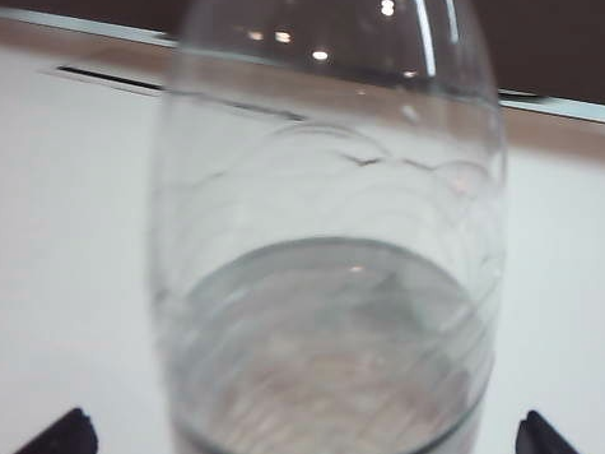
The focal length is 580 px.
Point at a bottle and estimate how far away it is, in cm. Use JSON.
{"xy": [327, 245], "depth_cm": 36.8}
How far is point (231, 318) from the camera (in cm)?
30.8
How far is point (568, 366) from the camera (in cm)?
28.5
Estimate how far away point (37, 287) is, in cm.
32.6
